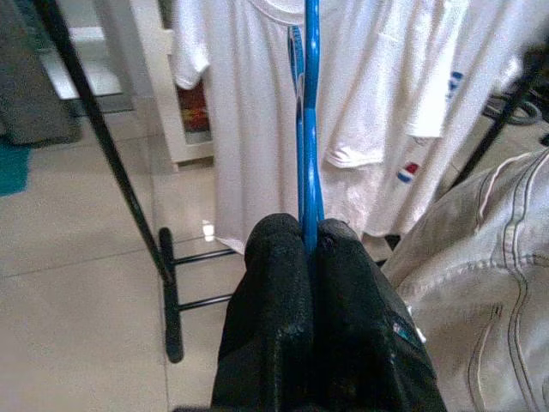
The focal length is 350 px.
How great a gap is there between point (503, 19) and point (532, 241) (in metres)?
0.388

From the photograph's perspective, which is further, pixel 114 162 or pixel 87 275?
pixel 87 275

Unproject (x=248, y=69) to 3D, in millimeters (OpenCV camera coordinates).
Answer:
(-46, -220, 557)

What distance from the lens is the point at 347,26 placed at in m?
0.445

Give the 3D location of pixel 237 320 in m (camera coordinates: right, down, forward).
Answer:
(-0.008, 0.022, 0.067)

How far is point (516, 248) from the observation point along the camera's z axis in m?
0.244

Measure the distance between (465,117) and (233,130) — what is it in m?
0.412

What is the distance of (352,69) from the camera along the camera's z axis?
47.4 cm

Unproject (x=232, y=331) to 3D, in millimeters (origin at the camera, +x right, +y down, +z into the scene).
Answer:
(-9, 24, 66)

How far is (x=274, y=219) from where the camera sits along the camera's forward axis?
9.2 cm

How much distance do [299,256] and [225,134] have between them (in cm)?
61.3

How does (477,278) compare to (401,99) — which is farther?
(401,99)

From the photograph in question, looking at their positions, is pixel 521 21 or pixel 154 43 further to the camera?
pixel 154 43

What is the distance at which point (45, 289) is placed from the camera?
2.983 ft

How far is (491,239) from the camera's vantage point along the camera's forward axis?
25.5 cm

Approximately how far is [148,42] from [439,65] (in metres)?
0.716

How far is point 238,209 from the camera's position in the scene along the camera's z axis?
0.788 meters

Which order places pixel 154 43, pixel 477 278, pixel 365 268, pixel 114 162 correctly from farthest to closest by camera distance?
pixel 154 43 → pixel 114 162 → pixel 477 278 → pixel 365 268

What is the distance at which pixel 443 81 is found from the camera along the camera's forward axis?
477mm

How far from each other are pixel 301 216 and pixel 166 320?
873mm

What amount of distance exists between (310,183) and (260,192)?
2.053ft

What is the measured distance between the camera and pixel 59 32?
437mm

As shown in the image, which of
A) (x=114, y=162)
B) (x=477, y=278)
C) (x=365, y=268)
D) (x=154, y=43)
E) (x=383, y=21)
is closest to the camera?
(x=365, y=268)
